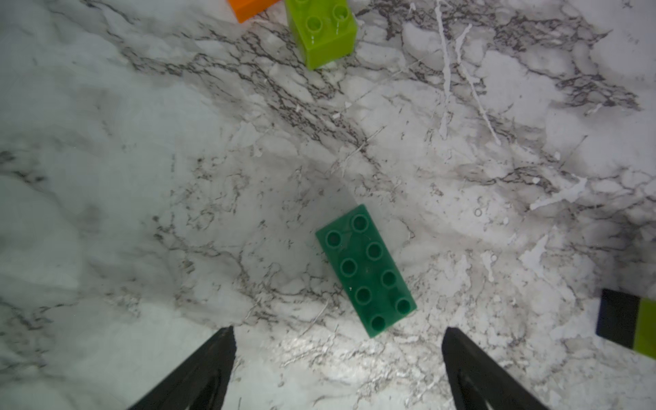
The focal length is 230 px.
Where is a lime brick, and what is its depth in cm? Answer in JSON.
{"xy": [323, 31], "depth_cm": 12.4}
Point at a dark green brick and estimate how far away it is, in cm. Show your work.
Position in the image: (366, 272)
Endpoints: (338, 218), (394, 323)
Size in pixels = √((394 − 338)² + (323 − 218)²) = 119 px
Physical size ≈ 6.2 cm
Depth = focal length × physical size ÷ size in pixels = 230 × 6.2 ÷ 119 = 12.0 cm
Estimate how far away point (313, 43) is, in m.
0.124
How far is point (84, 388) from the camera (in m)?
0.128
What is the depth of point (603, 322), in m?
0.156
